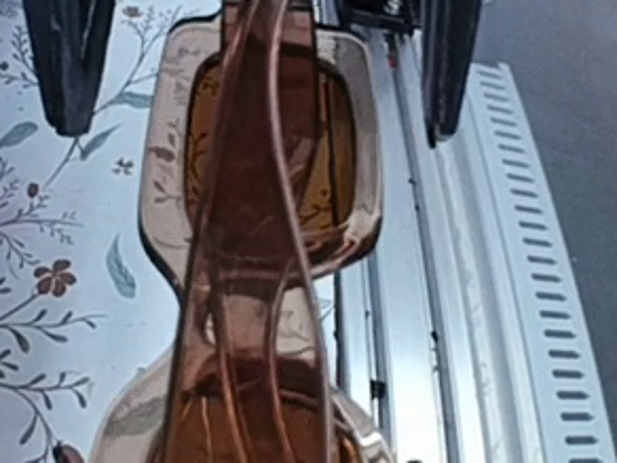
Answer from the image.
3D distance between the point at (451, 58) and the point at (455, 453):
19.5 cm.
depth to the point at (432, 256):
34.5 cm.
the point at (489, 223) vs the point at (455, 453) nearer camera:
The point at (455, 453).
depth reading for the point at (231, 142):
12.3 cm.
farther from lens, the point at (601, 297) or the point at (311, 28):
The point at (601, 297).
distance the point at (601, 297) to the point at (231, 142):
29.2 cm.
